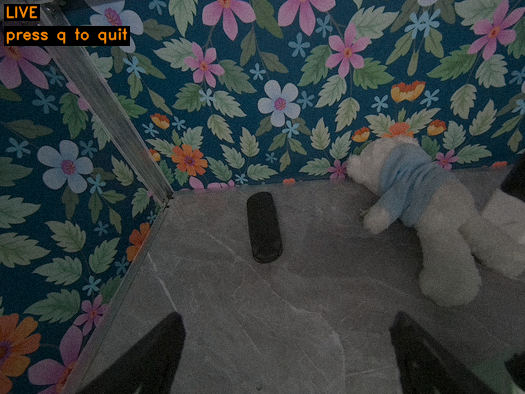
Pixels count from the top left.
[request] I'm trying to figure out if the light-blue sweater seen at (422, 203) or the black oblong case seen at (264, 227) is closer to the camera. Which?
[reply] light-blue sweater
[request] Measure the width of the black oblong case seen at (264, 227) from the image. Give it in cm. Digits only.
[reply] 6.0
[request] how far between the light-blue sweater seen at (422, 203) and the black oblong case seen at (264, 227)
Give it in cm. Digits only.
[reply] 27.6
